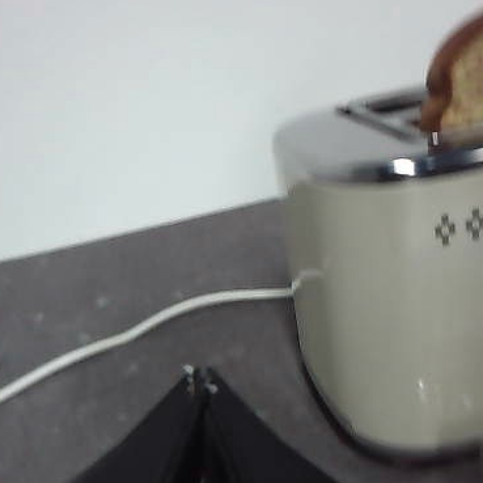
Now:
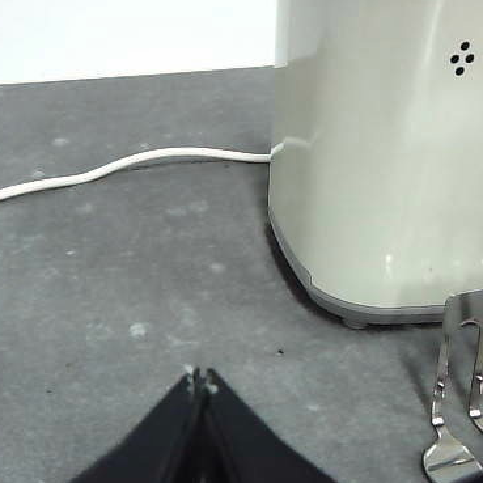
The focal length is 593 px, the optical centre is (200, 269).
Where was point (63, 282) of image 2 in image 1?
hidden
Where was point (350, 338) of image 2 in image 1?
[400, 479]
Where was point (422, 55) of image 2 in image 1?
[408, 230]
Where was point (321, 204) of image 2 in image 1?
[347, 357]
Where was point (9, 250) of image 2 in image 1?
[66, 423]
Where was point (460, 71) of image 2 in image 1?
[445, 239]
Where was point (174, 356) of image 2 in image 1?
out of view
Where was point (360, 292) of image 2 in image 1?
[401, 436]
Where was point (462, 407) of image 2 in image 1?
out of view
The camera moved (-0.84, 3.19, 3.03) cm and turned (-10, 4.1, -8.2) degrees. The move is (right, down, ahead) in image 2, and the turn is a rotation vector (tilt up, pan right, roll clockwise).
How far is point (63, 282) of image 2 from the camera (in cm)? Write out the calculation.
In image 1: hidden, so can't triangulate
Estimated depth ≈ 36.8 cm
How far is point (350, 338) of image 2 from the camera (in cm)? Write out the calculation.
In image 1: (400, 479)
Lens distortion: small
Corrected for the turn = (400, 479) rotated by (10, -4.1, 8.2) degrees = (323, 387)
Disparity in y = 387 − 338 = 49 px
Pixels from centre = 387 − 269 = 118 px
Depth = (focal length × move down − pixels from centre × move ahead) ÷ disparity = (593 × 3.19 − 118 × 3.03) ÷ 49 = (1891.67 − 357.54) ÷ 49 = 1534.13 ÷ 49 = 31.3 cm
